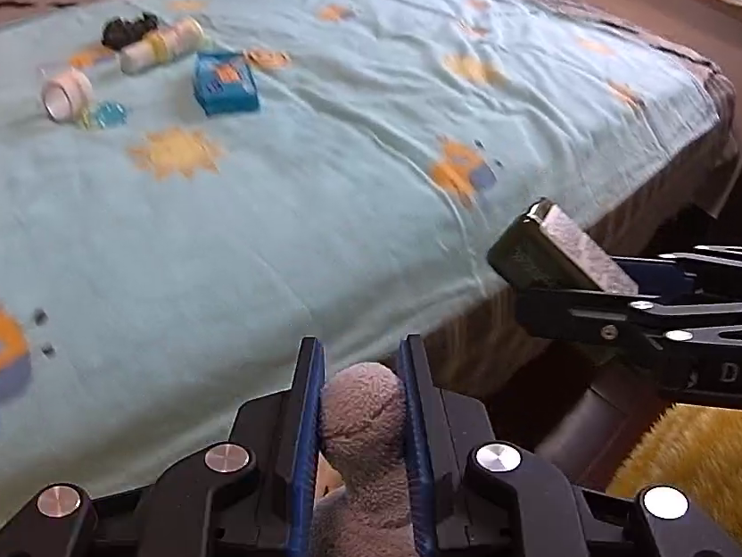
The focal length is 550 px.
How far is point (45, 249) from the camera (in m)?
0.24
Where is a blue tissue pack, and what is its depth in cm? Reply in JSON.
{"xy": [221, 73], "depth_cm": 39.3}
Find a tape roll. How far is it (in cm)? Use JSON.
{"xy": [62, 93], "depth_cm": 33.9}
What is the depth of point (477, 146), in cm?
36.7
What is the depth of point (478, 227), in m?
0.32
